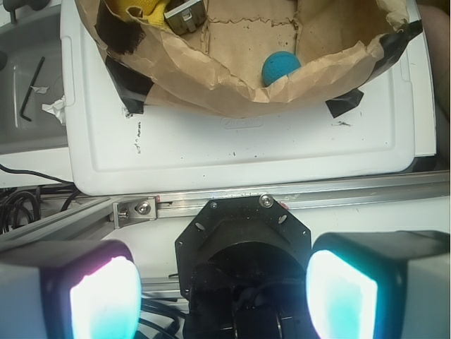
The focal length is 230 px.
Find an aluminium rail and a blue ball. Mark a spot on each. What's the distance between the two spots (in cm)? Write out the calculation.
Aluminium rail: at (296, 193), depth ≈ 26.8 cm
Blue ball: at (280, 66), depth ≈ 23.4 cm
Gap across the image ≈ 13.6 cm
Depth gap = 26.8 - 23.4 = 3.4 cm
Straight-line distance = √(gap across the image² + depth gap²) = √(13.6² + 3.4²) = 14.0 cm
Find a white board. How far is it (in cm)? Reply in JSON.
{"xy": [246, 147], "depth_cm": 27.1}
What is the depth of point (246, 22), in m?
0.263
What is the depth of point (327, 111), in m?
0.264
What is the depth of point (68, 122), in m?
0.285
